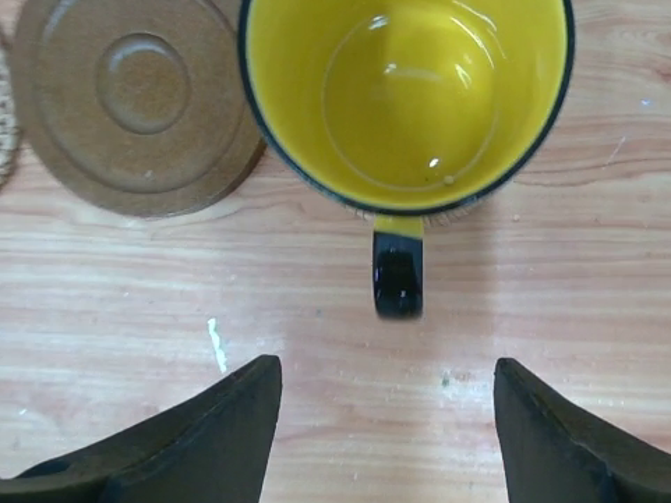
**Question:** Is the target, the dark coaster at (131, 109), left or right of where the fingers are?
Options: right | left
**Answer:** left

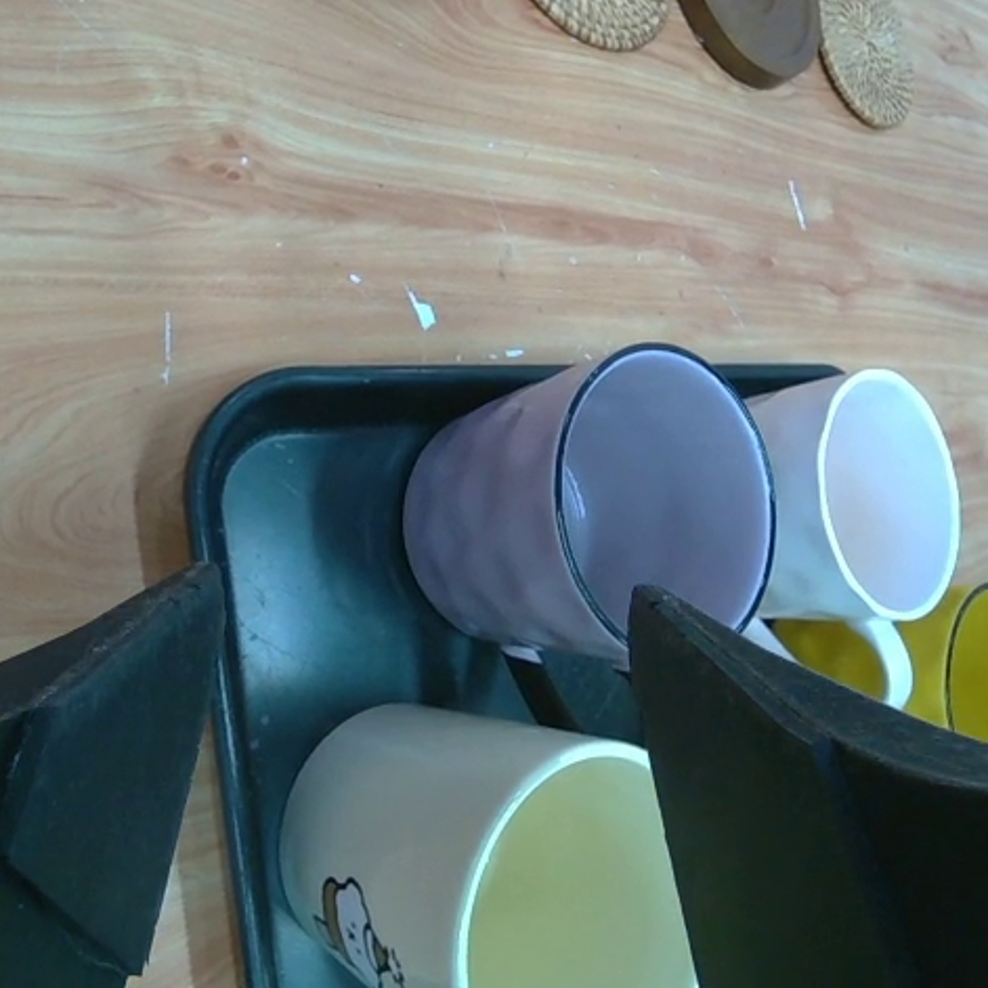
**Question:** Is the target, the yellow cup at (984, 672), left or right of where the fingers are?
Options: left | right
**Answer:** right

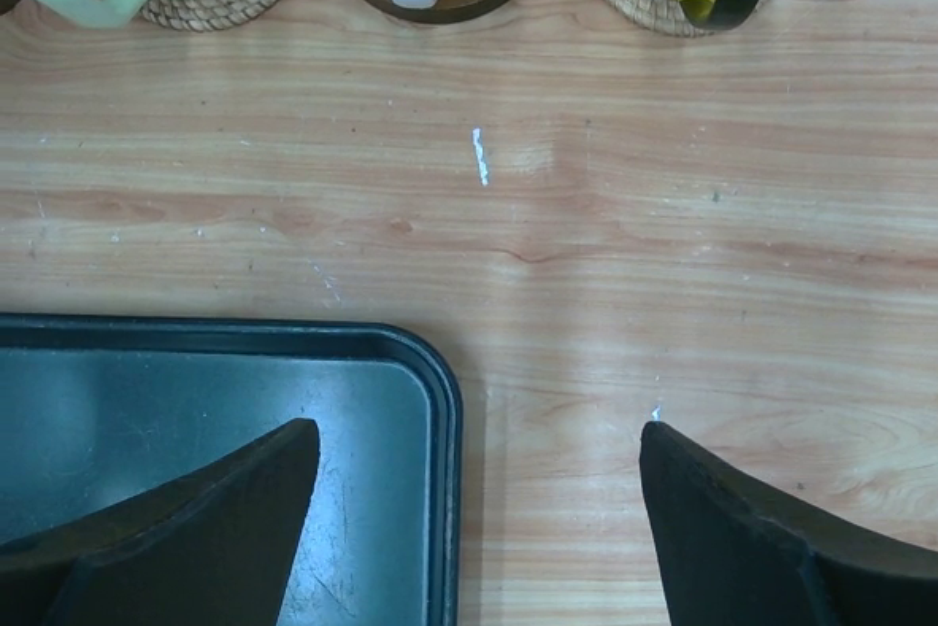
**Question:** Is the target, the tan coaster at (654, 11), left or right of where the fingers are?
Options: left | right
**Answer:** right

